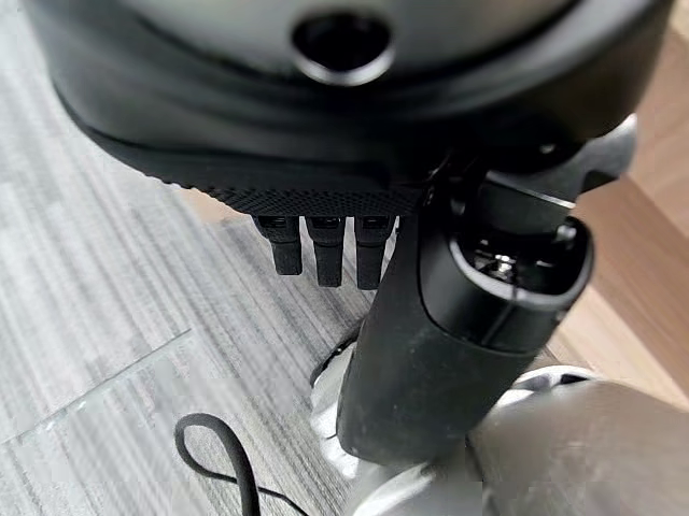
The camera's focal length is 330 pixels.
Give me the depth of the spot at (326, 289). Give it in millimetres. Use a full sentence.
The spot at (326, 289) sits 622 millimetres from the camera.
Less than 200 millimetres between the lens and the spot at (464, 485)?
Yep.
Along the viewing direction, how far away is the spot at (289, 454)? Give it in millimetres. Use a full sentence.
The distance between the lens and the spot at (289, 454) is 545 millimetres.
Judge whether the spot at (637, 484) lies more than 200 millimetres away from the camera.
Nope.
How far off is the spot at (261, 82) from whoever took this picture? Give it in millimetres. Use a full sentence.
The distance from the camera to the spot at (261, 82) is 45 millimetres.
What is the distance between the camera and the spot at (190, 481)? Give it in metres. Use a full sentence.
The distance from the camera to the spot at (190, 481) is 0.525 metres.
